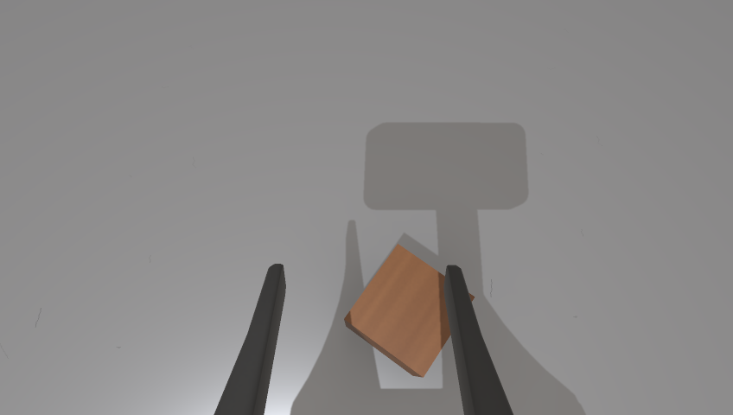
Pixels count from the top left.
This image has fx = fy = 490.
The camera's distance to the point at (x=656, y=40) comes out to 22 cm.
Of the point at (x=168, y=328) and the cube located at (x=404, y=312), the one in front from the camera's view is the cube located at (x=404, y=312).
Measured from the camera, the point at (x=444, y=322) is 15 cm away.
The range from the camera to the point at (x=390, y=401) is 17 cm.
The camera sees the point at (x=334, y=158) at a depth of 20 cm.
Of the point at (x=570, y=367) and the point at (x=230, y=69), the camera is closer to the point at (x=570, y=367).
